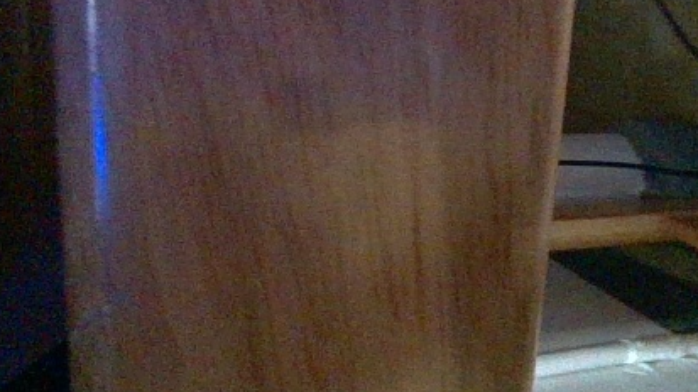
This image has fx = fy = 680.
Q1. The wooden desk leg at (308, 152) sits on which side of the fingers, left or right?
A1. left

